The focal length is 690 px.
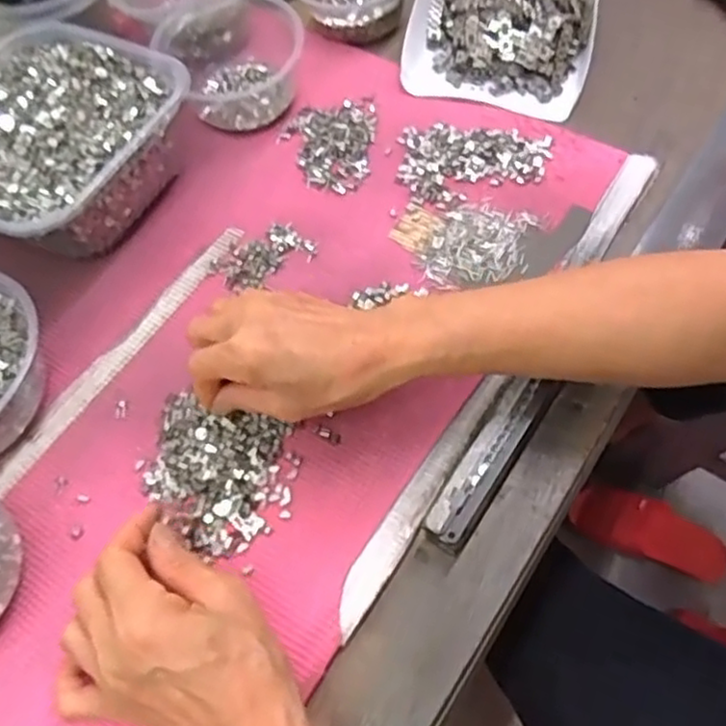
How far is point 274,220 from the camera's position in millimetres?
513

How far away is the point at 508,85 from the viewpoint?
546 mm

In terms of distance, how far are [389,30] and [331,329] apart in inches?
14.48

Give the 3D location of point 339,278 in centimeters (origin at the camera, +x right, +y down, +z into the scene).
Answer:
(-1.5, -6.0, 48.4)

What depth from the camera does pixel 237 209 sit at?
0.53 meters

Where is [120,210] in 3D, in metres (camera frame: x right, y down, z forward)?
(-0.168, -0.108, 0.494)

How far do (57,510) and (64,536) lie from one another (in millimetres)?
18

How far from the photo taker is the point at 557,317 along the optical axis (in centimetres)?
34.6

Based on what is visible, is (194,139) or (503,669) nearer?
(194,139)

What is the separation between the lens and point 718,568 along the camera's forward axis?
99.9cm

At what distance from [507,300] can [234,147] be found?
0.29 metres

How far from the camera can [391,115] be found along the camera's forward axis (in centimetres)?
54.5

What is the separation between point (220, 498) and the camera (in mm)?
416

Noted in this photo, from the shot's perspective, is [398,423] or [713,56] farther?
[713,56]

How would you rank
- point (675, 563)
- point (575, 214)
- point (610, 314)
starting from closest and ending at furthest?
point (610, 314), point (575, 214), point (675, 563)

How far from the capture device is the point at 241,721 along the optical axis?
0.32 m

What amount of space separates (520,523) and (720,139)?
1.079 ft

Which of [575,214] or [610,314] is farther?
[575,214]

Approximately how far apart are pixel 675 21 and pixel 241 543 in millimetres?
550

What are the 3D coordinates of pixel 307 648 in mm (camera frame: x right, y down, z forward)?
(-27, 148, 381)

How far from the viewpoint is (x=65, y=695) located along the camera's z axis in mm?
363

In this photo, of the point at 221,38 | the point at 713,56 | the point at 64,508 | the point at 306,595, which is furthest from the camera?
the point at 221,38

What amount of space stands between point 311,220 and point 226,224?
0.215ft
